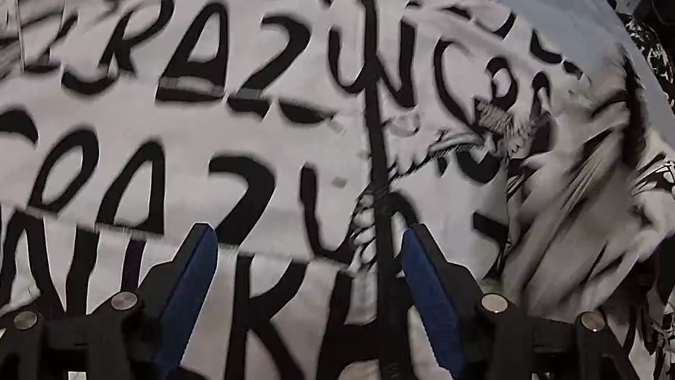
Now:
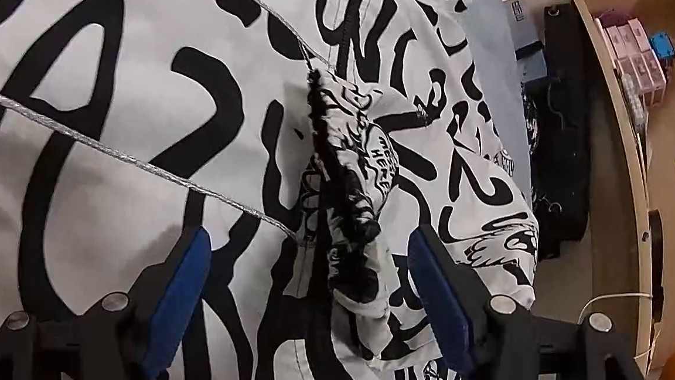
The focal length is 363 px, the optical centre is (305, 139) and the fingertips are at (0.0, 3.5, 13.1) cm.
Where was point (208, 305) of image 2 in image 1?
[255, 334]
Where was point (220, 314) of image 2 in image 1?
[264, 340]
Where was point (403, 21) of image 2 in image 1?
[431, 35]
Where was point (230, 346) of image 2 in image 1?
[272, 364]
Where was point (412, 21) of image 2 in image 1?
[442, 29]
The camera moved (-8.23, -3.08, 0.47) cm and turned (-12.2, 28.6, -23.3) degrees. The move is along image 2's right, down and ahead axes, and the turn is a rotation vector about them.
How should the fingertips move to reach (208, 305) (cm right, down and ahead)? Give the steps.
In image 1: (255, 334)
Lens distortion: large, but it mostly cancels out here
Corrected for the turn = (255, 334) rotated by (12.2, -28.6, 23.3) degrees = (-23, 201)
Disparity in x = -23 − 208 = -231 px
Pixels from centre = -23 − 305 = -328 px
Depth = (focal length × move right − pixels from centre × move ahead) / disparity = (363 × (-8.23) − (-328) × 0.47) / (-231) = (-2987.49 − (-154.16)) / (-231) = -2833.33 / (-231) = 12.3 cm
Right of the camera ≈ -3.6 cm
Down from the camera ≈ 6.3 cm
From the fingertips = (right, down, depth) − fingertips = (-3.6, 6.3, 12.3) − (0.0, 3.5, 13.1) = (-3.6, 2.8, -0.8) cm
Between the fingers? no
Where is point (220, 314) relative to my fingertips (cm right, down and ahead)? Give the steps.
In image 1: (264, 340)
Lens distortion: large, but it mostly cancels out here
Corrected for the turn = (264, 340) rotated by (12.2, -28.6, 23.3) degrees = (-12, 209)
Disparity in x = -12 − 220 = -232 px
Pixels from centre = -12 − 305 = -317 px
Depth = (focal length × move right − pixels from centre × move ahead) / disparity = (363 × (-8.23) − (-317) × 0.47) / (-232) = (-2987.49 − (-148.99)) / (-232) = -2838.5 / (-232) = 12.2 cm
Right of the camera ≈ -3.2 cm
Down from the camera ≈ 6.5 cm
From the fingertips = (right, down, depth) − fingertips = (-3.2, 6.5, 12.2) − (0.0, 3.5, 13.1) = (-3.2, 3.0, -0.9) cm
Between the fingers? no
